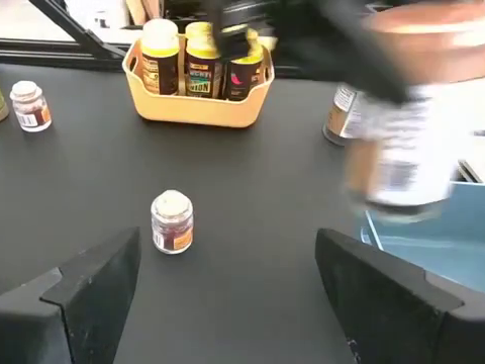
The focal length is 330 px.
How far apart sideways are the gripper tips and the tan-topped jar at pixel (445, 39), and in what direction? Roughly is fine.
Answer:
right: 4 inches
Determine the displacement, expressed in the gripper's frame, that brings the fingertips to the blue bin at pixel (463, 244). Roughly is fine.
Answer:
right: 11 inches, down: 5 inches, forward: 8 inches
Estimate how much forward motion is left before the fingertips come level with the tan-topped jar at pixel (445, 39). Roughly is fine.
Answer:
2 inches
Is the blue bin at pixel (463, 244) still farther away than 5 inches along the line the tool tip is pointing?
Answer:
yes
